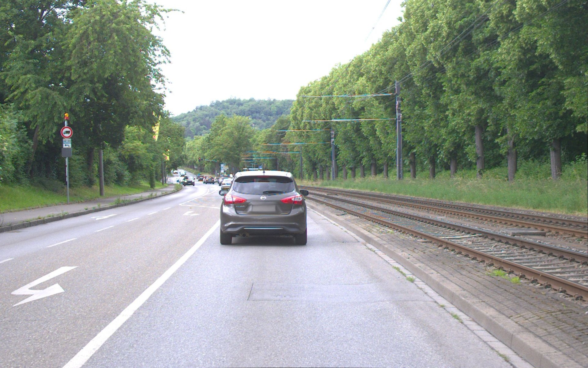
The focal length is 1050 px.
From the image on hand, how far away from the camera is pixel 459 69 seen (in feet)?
207

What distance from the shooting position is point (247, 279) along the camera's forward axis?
14.5 m

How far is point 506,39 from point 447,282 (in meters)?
37.8

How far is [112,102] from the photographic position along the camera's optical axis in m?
63.9

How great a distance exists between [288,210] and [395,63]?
199ft

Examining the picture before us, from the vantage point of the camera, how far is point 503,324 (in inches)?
379

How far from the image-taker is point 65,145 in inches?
2386

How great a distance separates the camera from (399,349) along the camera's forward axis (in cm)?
902

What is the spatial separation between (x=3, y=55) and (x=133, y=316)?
164ft

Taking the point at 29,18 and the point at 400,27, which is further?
the point at 400,27

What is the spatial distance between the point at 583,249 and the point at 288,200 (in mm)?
5742

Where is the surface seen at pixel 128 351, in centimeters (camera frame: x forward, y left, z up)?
(871, 136, -141)

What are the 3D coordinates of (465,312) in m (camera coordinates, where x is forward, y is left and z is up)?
(11.33, -1.88, -1.42)

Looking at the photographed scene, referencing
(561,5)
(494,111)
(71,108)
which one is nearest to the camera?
(561,5)

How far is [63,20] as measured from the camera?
5800cm

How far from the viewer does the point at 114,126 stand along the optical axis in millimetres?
62375

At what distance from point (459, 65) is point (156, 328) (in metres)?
54.8

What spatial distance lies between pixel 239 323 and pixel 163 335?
1.06m

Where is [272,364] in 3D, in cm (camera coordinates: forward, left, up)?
(830, 16, -144)

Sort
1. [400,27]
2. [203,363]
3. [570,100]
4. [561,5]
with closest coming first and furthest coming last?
[203,363], [561,5], [570,100], [400,27]

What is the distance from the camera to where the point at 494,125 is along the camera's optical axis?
6481 centimetres

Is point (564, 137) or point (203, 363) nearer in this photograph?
point (203, 363)
